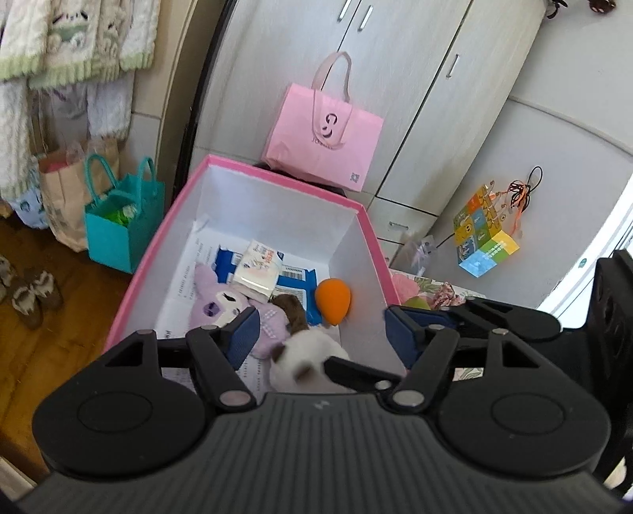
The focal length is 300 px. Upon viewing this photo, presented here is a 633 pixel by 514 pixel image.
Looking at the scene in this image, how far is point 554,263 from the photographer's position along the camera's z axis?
0.66m

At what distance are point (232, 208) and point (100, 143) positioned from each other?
2.726 feet

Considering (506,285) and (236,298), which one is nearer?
(236,298)

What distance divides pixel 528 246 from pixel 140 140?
145.5cm

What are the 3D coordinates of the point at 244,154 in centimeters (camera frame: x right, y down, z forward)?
(-26.1, -31.4, 97.3)

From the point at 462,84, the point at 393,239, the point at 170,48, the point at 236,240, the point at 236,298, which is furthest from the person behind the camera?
the point at 393,239

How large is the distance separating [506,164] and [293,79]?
839 mm

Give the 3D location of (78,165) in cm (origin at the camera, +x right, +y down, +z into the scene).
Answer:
(-75.3, -24.9, 66.8)

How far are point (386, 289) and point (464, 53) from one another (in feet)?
3.34

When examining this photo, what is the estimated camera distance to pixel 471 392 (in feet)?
0.19

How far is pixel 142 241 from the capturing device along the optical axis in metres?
0.84

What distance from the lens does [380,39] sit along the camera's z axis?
0.77 metres

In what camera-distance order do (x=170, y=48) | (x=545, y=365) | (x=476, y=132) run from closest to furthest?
(x=545, y=365) → (x=170, y=48) → (x=476, y=132)

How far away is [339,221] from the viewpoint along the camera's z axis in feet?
1.27

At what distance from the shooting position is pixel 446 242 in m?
1.20

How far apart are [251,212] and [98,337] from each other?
85.8 cm

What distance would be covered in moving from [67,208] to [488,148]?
1599 millimetres

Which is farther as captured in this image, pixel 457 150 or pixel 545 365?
pixel 457 150

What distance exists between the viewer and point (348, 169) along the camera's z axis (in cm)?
89.6

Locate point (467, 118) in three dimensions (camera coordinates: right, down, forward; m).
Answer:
(0.582, -0.497, 0.981)

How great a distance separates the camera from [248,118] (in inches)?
35.20

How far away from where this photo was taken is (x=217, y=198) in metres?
0.35

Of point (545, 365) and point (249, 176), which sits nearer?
point (545, 365)
